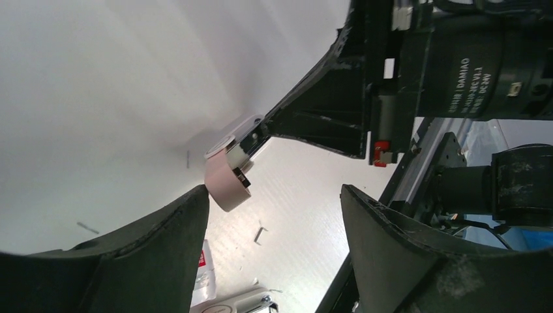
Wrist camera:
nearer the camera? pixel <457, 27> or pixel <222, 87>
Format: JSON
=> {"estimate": "pixel <457, 27>"}
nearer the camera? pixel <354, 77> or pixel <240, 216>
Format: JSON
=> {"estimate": "pixel <354, 77>"}
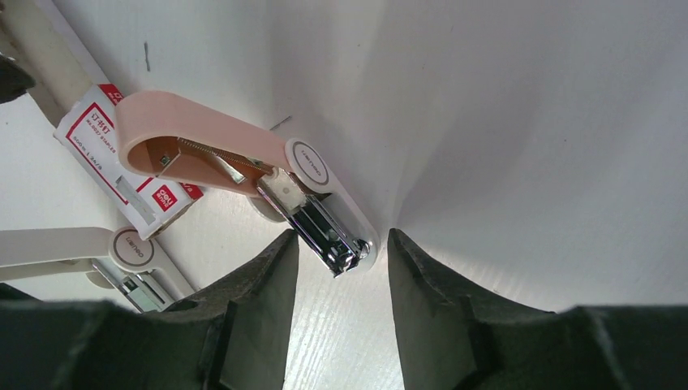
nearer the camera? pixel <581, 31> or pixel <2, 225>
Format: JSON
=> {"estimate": "pixel <581, 31>"}
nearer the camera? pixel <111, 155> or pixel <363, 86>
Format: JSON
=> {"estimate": "pixel <363, 86>"}
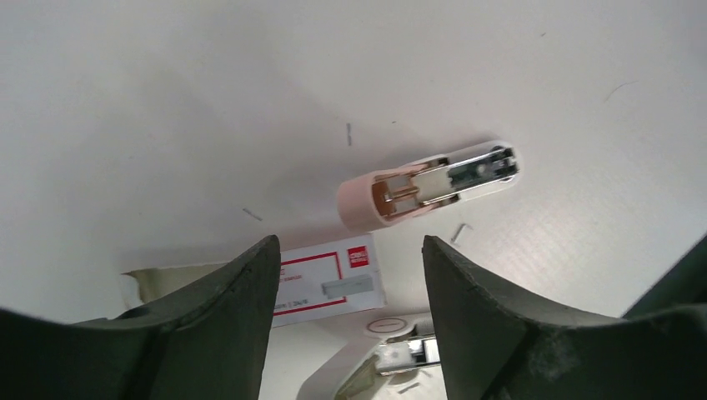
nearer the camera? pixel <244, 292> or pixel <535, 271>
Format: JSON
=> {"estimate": "pixel <244, 292>"}
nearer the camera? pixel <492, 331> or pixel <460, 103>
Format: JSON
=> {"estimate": "pixel <492, 331>"}
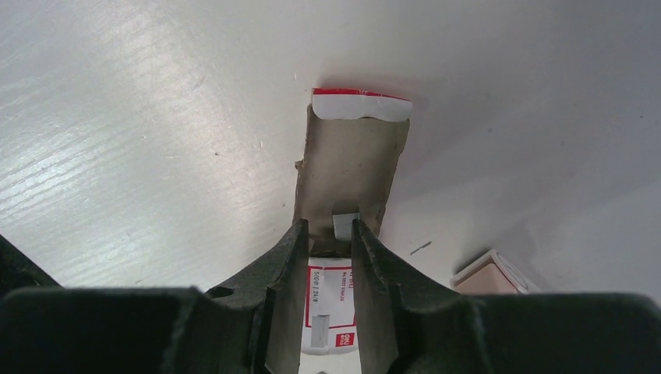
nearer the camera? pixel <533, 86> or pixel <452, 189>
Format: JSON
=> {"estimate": "pixel <533, 86>"}
